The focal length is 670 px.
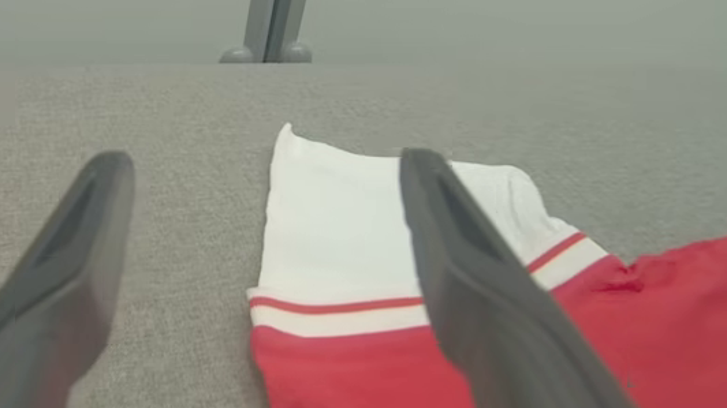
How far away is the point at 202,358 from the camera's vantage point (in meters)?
0.215

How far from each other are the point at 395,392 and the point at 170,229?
0.105m

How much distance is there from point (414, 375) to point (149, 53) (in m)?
0.541

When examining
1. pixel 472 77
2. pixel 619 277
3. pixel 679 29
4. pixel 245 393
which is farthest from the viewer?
pixel 679 29

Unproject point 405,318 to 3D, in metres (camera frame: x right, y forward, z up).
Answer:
(0.013, 0.238, -0.038)

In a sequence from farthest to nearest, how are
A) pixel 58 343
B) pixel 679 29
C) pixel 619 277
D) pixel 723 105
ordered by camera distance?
pixel 679 29 → pixel 723 105 → pixel 619 277 → pixel 58 343

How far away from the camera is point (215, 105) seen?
0.351m

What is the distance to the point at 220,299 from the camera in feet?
0.771

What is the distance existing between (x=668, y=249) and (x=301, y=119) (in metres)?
0.186

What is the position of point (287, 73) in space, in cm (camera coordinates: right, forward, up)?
(-4.7, 41.1, 8.2)

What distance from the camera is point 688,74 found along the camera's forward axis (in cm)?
58.9

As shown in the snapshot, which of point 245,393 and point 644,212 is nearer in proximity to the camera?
point 245,393

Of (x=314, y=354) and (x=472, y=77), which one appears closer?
(x=314, y=354)

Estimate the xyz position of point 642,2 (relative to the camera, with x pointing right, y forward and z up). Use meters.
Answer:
(0.380, 0.940, 0.278)

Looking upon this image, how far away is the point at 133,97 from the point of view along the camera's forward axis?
342mm

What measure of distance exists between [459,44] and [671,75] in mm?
314

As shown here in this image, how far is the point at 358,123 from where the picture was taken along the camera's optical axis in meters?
0.366

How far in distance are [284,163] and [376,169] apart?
0.043 meters

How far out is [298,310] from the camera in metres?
0.230

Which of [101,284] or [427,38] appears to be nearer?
[101,284]

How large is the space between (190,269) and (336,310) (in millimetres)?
56

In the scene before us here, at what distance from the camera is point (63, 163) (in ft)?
0.904

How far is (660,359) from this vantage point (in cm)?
25.6
